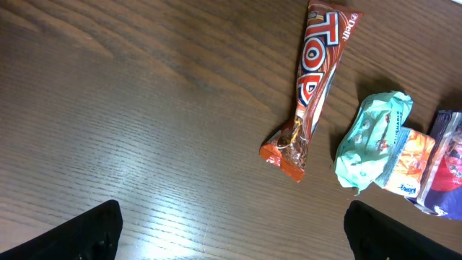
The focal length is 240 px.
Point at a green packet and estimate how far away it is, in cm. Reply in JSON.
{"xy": [364, 150], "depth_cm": 24.0}
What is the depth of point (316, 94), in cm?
22.3
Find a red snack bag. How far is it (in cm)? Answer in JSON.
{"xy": [333, 19], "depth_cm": 20.9}
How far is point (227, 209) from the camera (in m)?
0.261
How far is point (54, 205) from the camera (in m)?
0.225
